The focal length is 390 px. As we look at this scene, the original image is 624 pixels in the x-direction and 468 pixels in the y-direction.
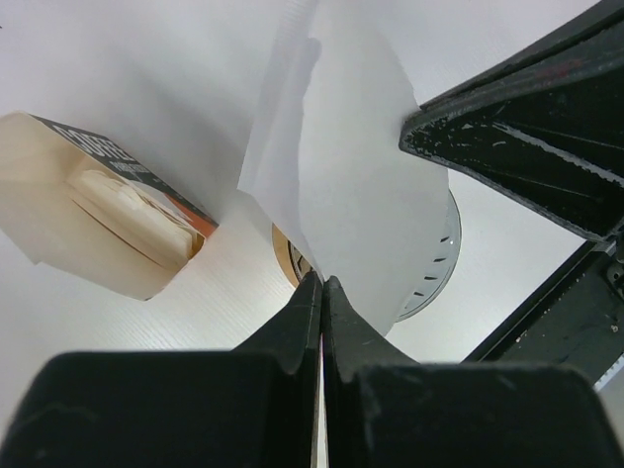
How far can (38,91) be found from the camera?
0.340 m

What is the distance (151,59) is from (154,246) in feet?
0.642

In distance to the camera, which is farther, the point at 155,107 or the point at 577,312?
the point at 577,312

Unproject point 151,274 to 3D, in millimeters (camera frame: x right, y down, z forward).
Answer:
(-105, 27, 255)

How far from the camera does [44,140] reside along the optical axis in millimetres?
236

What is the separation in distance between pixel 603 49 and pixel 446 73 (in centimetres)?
33.4

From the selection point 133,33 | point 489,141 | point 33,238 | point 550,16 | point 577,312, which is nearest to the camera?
point 489,141

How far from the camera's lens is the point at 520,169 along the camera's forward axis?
13.5cm

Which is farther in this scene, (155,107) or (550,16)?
(550,16)

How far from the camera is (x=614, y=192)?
4.78 inches

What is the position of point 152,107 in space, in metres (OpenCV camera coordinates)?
(-0.147, -0.117, 0.357)

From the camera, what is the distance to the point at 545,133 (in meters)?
0.121

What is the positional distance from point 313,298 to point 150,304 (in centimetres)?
30.2

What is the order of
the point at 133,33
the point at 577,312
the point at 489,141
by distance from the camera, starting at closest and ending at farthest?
1. the point at 489,141
2. the point at 133,33
3. the point at 577,312

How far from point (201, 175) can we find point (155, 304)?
5.13 inches

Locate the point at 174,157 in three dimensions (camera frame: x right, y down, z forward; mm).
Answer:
(-129, -71, 363)

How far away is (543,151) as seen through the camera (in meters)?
0.125

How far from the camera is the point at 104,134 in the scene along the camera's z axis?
35.2 centimetres

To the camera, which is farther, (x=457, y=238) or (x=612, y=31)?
(x=457, y=238)

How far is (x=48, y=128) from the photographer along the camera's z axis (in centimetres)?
23.0

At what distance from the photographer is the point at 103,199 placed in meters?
0.263

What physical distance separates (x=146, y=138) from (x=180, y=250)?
0.153 metres

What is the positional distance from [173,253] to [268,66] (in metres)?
0.213
